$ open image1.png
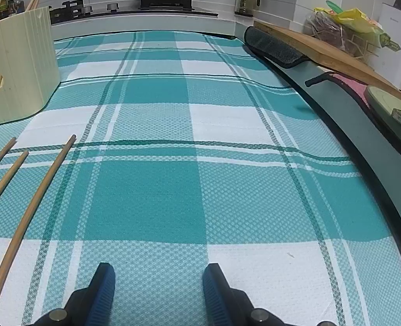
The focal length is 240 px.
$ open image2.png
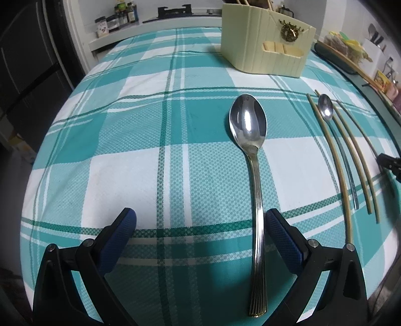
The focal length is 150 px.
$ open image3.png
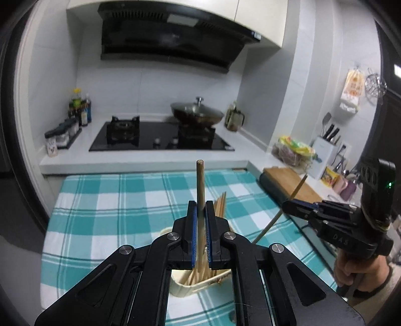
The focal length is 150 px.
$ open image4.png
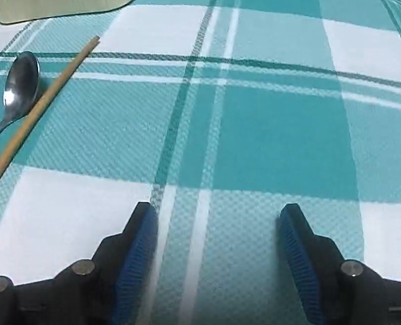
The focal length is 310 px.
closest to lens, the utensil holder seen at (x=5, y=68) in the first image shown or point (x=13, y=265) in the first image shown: point (x=13, y=265) in the first image shown
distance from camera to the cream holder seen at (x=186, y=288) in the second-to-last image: 19.6 cm
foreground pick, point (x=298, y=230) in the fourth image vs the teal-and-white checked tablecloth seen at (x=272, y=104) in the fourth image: point (x=298, y=230) in the fourth image
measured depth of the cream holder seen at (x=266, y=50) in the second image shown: 18.2 cm
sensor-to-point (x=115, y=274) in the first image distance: 10.8 cm
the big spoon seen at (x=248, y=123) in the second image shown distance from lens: 14.0 cm
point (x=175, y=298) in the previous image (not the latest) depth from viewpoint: 24.8 cm
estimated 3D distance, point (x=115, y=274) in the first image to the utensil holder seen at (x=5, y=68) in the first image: 23.4 cm
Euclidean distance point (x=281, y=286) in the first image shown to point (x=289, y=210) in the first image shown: 5.9 cm
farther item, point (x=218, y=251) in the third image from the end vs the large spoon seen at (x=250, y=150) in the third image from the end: the large spoon seen at (x=250, y=150) in the third image from the end
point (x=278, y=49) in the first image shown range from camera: 37.8 cm
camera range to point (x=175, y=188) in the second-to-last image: 57.2 cm
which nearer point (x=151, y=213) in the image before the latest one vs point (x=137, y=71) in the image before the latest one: point (x=151, y=213) in the image before the latest one
